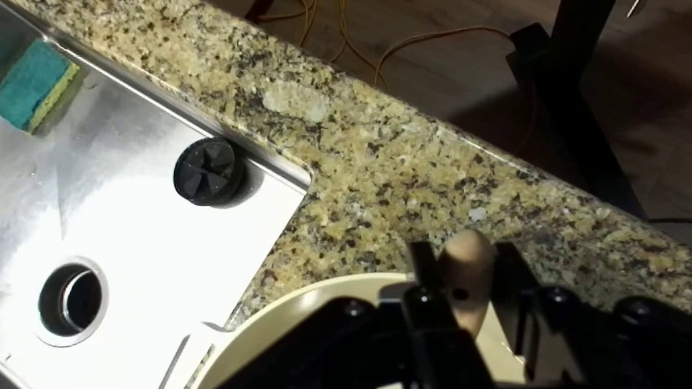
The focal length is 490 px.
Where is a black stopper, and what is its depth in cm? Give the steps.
Location: (206, 171)
Endpoints: (180, 155), (239, 188)
Apparent size = √((239 − 180)² + (188 − 155)²) = 68 px
Actual size ≈ 8.5 cm
Depth = focal length × actual size / apparent size = 490 × 8.5 / 68 = 61.2 cm
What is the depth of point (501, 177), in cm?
38.8
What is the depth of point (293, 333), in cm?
11.2
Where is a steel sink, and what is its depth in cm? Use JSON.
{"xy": [133, 257], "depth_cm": 61.4}
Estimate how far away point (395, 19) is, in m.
1.38
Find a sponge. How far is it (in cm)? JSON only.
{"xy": [33, 86], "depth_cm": 64.9}
